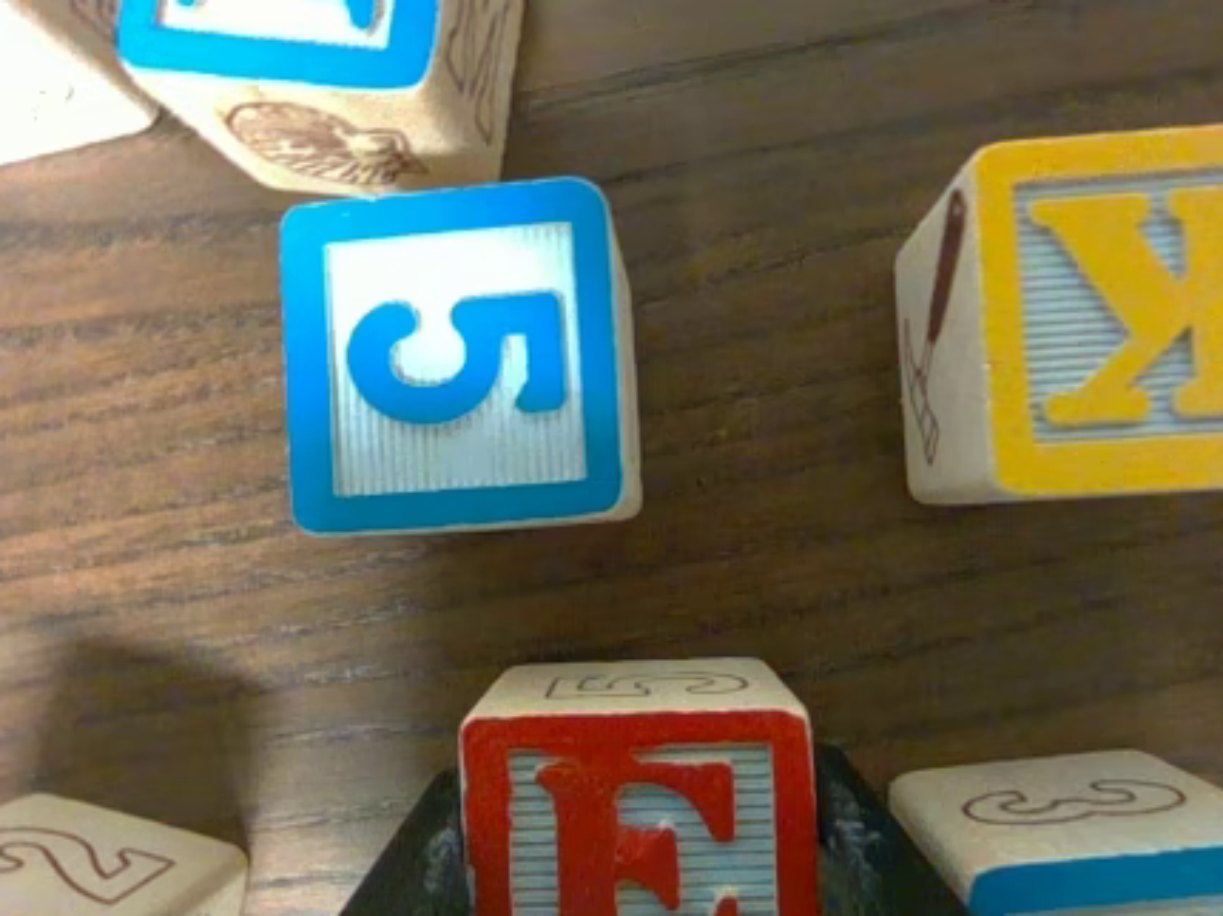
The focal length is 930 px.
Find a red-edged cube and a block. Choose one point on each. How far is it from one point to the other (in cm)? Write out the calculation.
Red-edged cube: at (632, 758), depth ≈ 7.8 cm
Block: at (1124, 294), depth ≈ 7.6 cm
Gap across the image ≈ 5.6 cm
Depth gap = 7.8 − 7.6 = 0.2 cm
Distance = √(gap across the image² + depth gap²) = √(5.6² + 0.2²) = 5.6 cm
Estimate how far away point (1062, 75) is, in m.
0.107
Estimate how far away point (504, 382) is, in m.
0.080
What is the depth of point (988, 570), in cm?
10.6
